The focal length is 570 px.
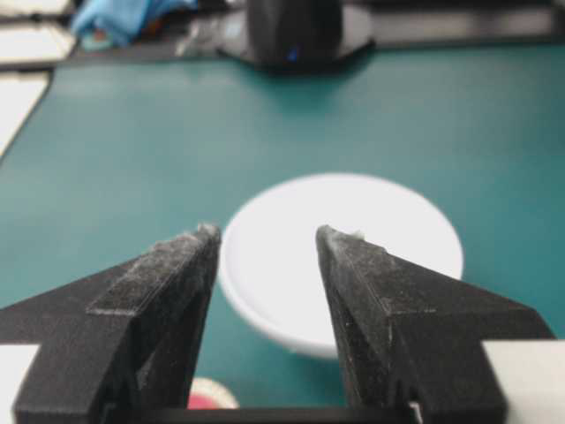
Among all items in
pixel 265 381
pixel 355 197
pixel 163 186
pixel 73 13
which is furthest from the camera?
pixel 73 13

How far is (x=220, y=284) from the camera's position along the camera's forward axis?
44.2 centimetres

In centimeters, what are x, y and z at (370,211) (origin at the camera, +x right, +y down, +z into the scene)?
(6.8, -0.7, 42.9)

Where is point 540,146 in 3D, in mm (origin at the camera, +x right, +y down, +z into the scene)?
(251, -71, 551)

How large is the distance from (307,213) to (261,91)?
0.916ft

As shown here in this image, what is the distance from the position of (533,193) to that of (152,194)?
34.1 centimetres

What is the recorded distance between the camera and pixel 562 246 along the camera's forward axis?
448mm

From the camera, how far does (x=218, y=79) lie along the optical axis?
0.698m

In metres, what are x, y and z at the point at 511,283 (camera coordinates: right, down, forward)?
(0.172, 0.046, 0.424)

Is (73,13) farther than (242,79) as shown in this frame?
Yes

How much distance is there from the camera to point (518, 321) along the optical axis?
0.277 ft

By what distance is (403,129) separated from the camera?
589mm

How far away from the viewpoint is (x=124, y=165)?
57.1 cm

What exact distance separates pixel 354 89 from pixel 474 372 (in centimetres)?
61.1

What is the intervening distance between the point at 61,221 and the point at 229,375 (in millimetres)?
232

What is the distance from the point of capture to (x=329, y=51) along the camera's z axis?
692 mm

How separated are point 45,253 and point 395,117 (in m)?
0.369

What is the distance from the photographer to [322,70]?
696mm

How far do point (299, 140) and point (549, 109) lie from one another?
266mm

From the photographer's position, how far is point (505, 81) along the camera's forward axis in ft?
2.128

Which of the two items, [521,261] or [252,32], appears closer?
[521,261]

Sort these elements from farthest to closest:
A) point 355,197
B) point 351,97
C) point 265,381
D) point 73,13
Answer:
point 73,13 > point 351,97 > point 355,197 > point 265,381
